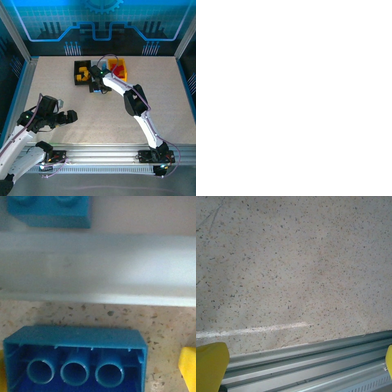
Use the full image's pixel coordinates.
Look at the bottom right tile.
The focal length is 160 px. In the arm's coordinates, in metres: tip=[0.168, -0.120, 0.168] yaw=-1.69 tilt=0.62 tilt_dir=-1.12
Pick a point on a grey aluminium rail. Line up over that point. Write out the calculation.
Grey aluminium rail: at (317, 359)
Where the gripper would land: (250, 303)
Error right in the picture ≈ 0.117 m
Error up in the picture ≈ -0.125 m
Picture right, in the arm's axes = (cos(yaw), sin(yaw)) = (cos(-1.69), sin(-1.69)) = (-0.119, -0.993)
Picture up, in the arm's axes = (-sin(yaw), cos(yaw)) = (0.993, -0.119)
Move = error right * picture right + error up * picture up = 0.117 * (-0.119, -0.993) + (-0.125) * (0.993, -0.119) = (-0.138, -0.101) m
New position = tip + move = (0.168, -0.120) + (-0.138, -0.101) = (0.030, -0.221) m
Distance to move = sqrt((-0.138)^2 + (-0.101)^2) = 0.171 m
Lined up before moving (within 0.02 m)? 0.171 >= 0.02, so no
